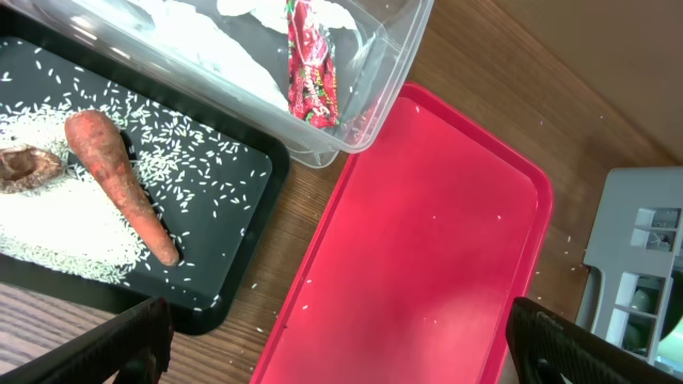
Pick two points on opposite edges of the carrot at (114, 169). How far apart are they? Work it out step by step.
True size: about 14.4 cm
Edge pixels: (77, 113), (177, 262)
Size in the image = sqrt((177 - 77)^2 + (262 - 113)^2) = 179 px
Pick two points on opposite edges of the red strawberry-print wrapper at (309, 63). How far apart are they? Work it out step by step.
True size: about 4.6 cm
Edge pixels: (290, 64), (333, 62)
Size in the image = sqrt((333 - 290)^2 + (64 - 62)^2) = 43 px
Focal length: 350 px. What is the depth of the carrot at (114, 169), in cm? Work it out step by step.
Distance from the camera = focal length * true size / size in the image = 350 * 14.4 / 179 = 28.2 cm
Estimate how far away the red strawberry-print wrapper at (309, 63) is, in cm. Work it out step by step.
Distance from the camera = focal length * true size / size in the image = 350 * 4.6 / 43 = 37.4 cm
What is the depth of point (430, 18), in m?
0.434
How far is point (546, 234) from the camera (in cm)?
49.4
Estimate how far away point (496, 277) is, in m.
0.456
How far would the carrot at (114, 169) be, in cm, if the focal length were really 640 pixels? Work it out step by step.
Distance from the camera = focal length * true size / size in the image = 640 * 14.4 / 179 = 51.5 cm
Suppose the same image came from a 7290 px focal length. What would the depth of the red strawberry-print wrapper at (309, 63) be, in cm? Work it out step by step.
Distance from the camera = focal length * true size / size in the image = 7290 * 4.6 / 43 = 779.9 cm
